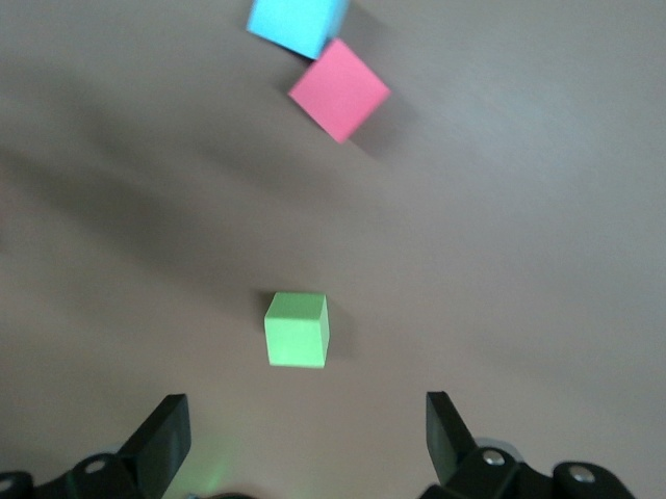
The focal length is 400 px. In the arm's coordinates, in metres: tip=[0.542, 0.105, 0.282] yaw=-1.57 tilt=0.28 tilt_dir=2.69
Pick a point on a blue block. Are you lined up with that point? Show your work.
Blue block: pixel (299, 25)
Going straight down, the gripper lands at: (356, 210)
Gap right in the picture ≈ -0.042 m
Gap up in the picture ≈ 0.166 m
Picture right, in the arm's axes = (cos(yaw), sin(yaw)) = (cos(-1.57), sin(-1.57)) = (0.001, -1.000)
Picture up, in the arm's axes = (-sin(yaw), cos(yaw)) = (1.000, 0.001)
Move = gap right × picture right + gap up × picture up = -0.042 × (0.001, -1.000) + 0.166 × (1.000, 0.001) = (0.166, 0.042) m
New position = tip + move = (0.542, 0.105) + (0.166, 0.042) = (0.708, 0.147) m
Length of the move = √(0.166² + 0.042²) = 0.171 m
Lined up (within 0.02 m)? 0.171 ≥ 0.02, so no
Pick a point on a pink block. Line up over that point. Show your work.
Pink block: pixel (338, 90)
Going straight down, the gripper lands at: (356, 210)
Gap right in the picture ≈ -0.011 m
Gap up in the picture ≈ 0.118 m
Picture right, in the arm's axes = (cos(yaw), sin(yaw)) = (cos(-1.57), sin(-1.57)) = (0.001, -1.000)
Picture up, in the arm's axes = (-sin(yaw), cos(yaw)) = (1.000, 0.001)
Move = gap right × picture right + gap up × picture up = -0.011 × (0.001, -1.000) + 0.118 × (1.000, 0.001) = (0.118, 0.011) m
New position = tip + move = (0.542, 0.105) + (0.118, 0.011) = (0.660, 0.116) m
Length of the move = √(0.118² + 0.011²) = 0.119 m
Lined up already (within 0.02 m)? 0.119 ≥ 0.02, so no
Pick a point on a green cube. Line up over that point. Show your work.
Green cube: pixel (297, 316)
Going straight down, the gripper lands at: (356, 210)
Gap right in the picture ≈ -0.057 m
Gap up in the picture ≈ -0.100 m
Picture right, in the arm's axes = (cos(yaw), sin(yaw)) = (cos(-1.57), sin(-1.57)) = (0.001, -1.000)
Picture up, in the arm's axes = (-sin(yaw), cos(yaw)) = (1.000, 0.001)
Move = gap right × picture right + gap up × picture up = -0.057 × (0.001, -1.000) + (-0.100) × (1.000, 0.001) = (-0.100, 0.057) m
New position = tip + move = (0.542, 0.105) + (-0.100, 0.057) = (0.442, 0.162) m
Length of the move = √((-0.100)² + 0.057²) = 0.115 m
Lined up already (within 0.02 m)? 0.115 ≥ 0.02, so no
